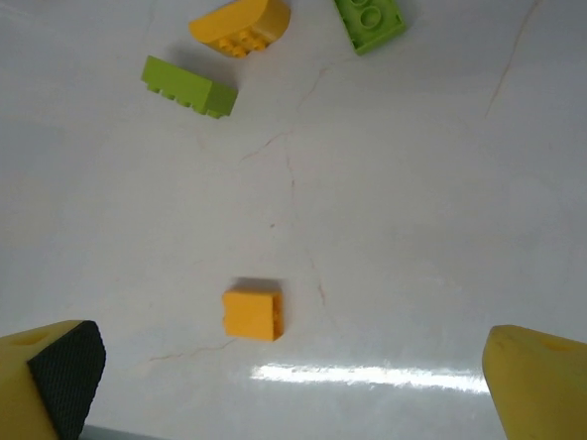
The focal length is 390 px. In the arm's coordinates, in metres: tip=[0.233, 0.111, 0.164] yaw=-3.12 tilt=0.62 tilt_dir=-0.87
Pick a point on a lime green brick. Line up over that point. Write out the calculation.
Lime green brick: at (211, 98)
Where the gripper would land: (396, 258)
Offset right in the image: about -0.117 m
Offset up in the image: about 0.104 m
Image right, in the arm's axes = (cos(yaw), sin(yaw)) = (cos(-3.12), sin(-3.12)) = (-1.000, -0.022)
Image up, in the arm's axes = (-sin(yaw), cos(yaw)) = (0.022, -1.000)
Move = offset right * image right + offset up * image up = -0.117 * (-1.000, -0.022) + 0.104 * (0.022, -1.000) = (0.119, -0.101) m
New position = tip + move = (0.233, 0.111) + (0.119, -0.101) = (0.352, 0.010) m
Length of the move = sqrt(0.119^2 + (-0.101)^2) = 0.156 m
Already lined up (within 0.02 m)? 0.156 >= 0.02, so no
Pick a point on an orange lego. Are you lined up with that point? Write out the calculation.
Orange lego: at (244, 26)
Where the gripper would land: (396, 258)
Offset right in the image: about -0.088 m
Offset up in the image: about 0.145 m
Image right, in the arm's axes = (cos(yaw), sin(yaw)) = (cos(-3.12), sin(-3.12)) = (-1.000, -0.022)
Image up, in the arm's axes = (-sin(yaw), cos(yaw)) = (0.022, -1.000)
Move = offset right * image right + offset up * image up = -0.088 * (-1.000, -0.022) + 0.145 * (0.022, -1.000) = (0.091, -0.143) m
New position = tip + move = (0.233, 0.111) + (0.091, -0.143) = (0.324, -0.032) m
Length of the move = sqrt(0.091^2 + (-0.143)^2) = 0.169 m
Lined up (within 0.02 m)? 0.169 >= 0.02, so no
